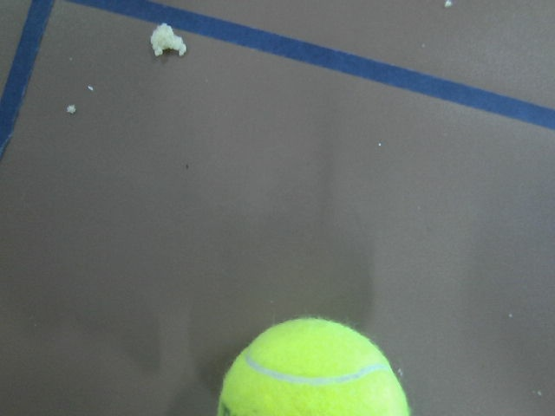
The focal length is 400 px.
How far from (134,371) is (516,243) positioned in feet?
0.607

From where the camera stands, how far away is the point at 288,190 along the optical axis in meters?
0.187

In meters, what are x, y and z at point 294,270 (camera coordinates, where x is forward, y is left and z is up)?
(0.185, -0.008, -0.028)

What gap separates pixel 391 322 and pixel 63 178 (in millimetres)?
164

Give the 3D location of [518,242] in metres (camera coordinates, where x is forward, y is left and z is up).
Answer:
(0.190, -0.113, -0.015)

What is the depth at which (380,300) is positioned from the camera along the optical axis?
18.6cm

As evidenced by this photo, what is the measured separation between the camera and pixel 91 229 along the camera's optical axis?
18.3cm

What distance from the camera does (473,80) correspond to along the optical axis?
19.4 cm

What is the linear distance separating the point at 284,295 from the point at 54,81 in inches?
5.73

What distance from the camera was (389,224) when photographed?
0.188 m

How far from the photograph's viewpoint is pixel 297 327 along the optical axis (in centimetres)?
14.8

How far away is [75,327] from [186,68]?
0.128m

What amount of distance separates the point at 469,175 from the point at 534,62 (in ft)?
0.215

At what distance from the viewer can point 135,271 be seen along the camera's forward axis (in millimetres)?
182

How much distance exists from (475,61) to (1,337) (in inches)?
10.01

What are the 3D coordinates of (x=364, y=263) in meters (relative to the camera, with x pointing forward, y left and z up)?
(0.186, -0.040, -0.024)

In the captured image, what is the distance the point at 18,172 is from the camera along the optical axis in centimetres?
18.3

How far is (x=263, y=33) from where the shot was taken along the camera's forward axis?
0.629 ft
